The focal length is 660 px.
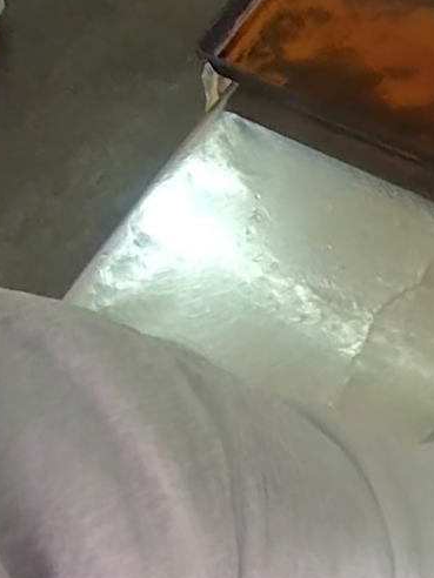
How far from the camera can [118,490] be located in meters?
0.177

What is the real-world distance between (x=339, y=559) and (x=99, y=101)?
5.633 feet

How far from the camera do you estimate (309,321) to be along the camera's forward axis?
0.684m

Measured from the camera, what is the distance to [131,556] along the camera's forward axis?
178mm

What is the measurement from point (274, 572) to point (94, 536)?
56 mm

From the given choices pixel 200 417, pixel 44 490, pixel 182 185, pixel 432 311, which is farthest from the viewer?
pixel 182 185

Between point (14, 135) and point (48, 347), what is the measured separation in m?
1.809

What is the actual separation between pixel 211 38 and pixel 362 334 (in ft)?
1.418

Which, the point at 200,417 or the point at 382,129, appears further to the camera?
the point at 382,129

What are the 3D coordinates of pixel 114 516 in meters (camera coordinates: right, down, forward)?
(-0.026, 0.057, 0.174)

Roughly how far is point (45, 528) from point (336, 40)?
0.792m

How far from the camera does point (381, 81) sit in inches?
31.78

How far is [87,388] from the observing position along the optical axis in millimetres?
182

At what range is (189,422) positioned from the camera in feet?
0.654

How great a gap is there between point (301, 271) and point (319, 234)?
0.168 feet

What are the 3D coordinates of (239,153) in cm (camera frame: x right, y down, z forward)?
(2.6, -16.1, 77.0)

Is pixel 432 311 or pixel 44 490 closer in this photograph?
pixel 44 490

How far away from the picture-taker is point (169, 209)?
75.2cm

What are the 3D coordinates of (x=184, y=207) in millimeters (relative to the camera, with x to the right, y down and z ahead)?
(-38, -95, 748)

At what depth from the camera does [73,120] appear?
1807mm

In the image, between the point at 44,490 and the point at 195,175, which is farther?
the point at 195,175

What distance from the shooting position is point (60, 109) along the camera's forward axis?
5.901ft

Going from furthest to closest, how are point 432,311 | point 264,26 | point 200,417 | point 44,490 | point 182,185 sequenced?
point 264,26 > point 182,185 > point 432,311 > point 200,417 > point 44,490
